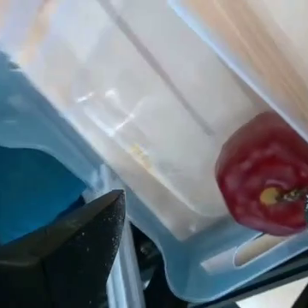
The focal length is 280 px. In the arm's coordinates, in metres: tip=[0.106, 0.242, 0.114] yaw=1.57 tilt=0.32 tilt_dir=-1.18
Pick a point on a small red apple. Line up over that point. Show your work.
Small red apple: at (273, 174)
Going straight down, the gripper lands at: (235, 156)
Gap right in the image ≈ 0.020 m
Gap up in the image ≈ -0.003 m
Image right, in the arm's axes = (cos(yaw), sin(yaw)) = (cos(1.57), sin(1.57)) = (0.001, 1.000)
Image up, in the arm's axes = (-sin(yaw), cos(yaw)) = (-1.000, 0.001)
Move = gap right × image right + gap up × image up = 0.020 × (0.001, 1.000) + (-0.003) × (-1.000, 0.001) = (0.003, 0.020) m
Goal = tip + move = (0.106, 0.242) + (0.003, 0.020) = (0.109, 0.262) m
Length of the move = √(0.003² + 0.020²) = 0.02022 m
Lined up already (within 0.02 m)? 0.02022 ≥ 0.02, so no
